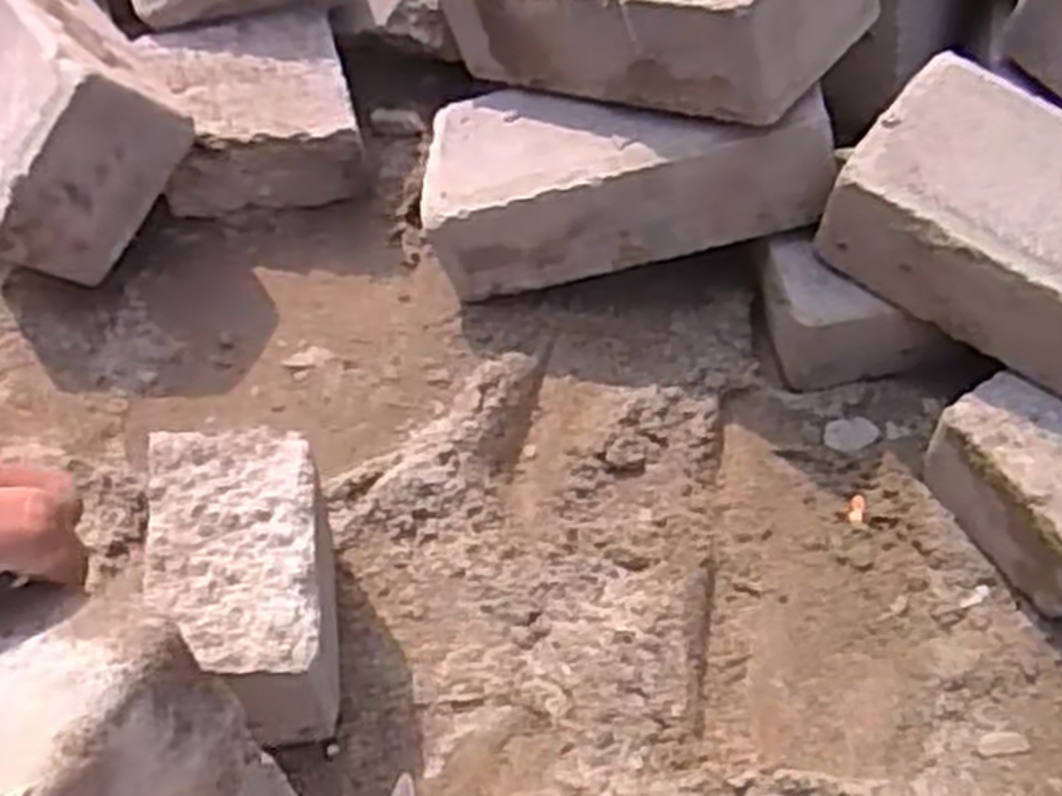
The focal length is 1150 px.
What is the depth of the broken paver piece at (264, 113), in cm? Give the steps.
Opposite edges: (165, 190), (365, 149)
Actual span ~ 11.4 cm
Apparent span = sqrt((365 - 165)**2 + (190 - 149)**2) = 204 px
Distance = focal length * actual span / apparent span = 1150 * 11.4 / 204 = 64.3 cm
